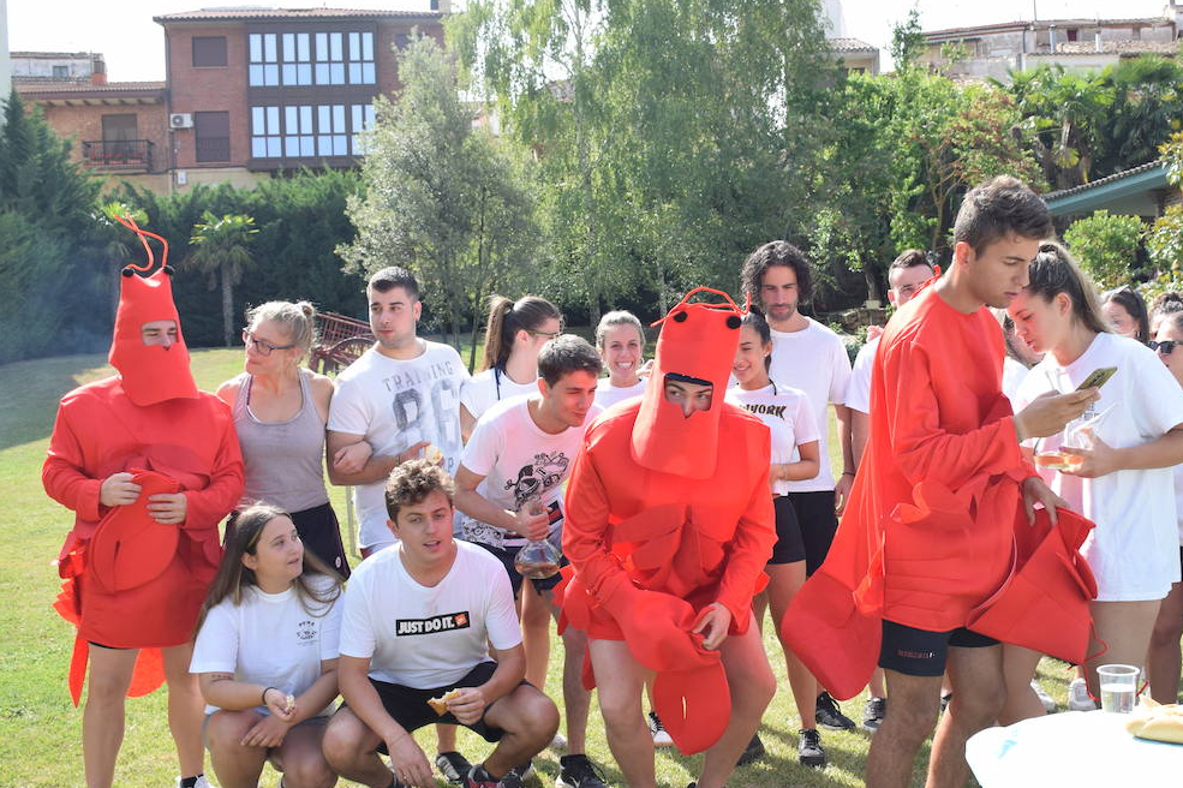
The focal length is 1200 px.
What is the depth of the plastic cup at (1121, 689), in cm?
306.2
